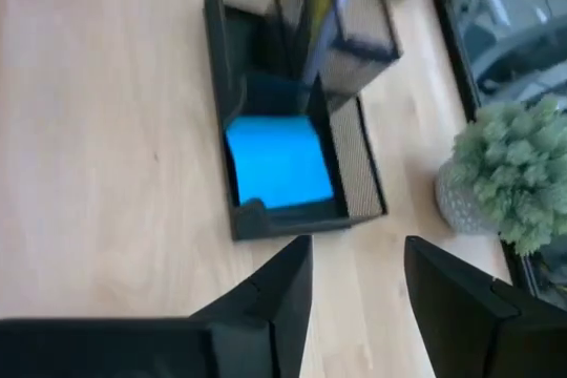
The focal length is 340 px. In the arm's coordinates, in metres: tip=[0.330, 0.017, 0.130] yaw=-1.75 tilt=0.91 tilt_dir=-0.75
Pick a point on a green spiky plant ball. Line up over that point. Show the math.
Green spiky plant ball: pixel (524, 161)
Spot straight below the gripper: (214, 285)
Gap right in the image ≈ 0.214 m
Gap up in the image ≈ 0.104 m
Image right, in the arm's axes = (cos(yaw), sin(yaw)) = (cos(-1.75), sin(-1.75)) = (-0.178, -0.984)
Image up, in the arm's axes = (-sin(yaw), cos(yaw)) = (0.984, -0.178)
Move = gap right × image right + gap up × image up = 0.214 × (-0.178, -0.984) + 0.104 × (0.984, -0.178) = (0.064, -0.229) m
Target = tip + move = (0.330, 0.017) + (0.064, -0.229) = (0.394, -0.212) m
Length of the move = √(0.064² + (-0.229)²) = 0.238 m
Already lined up (within 0.02 m)? 0.238 ≥ 0.02, so no
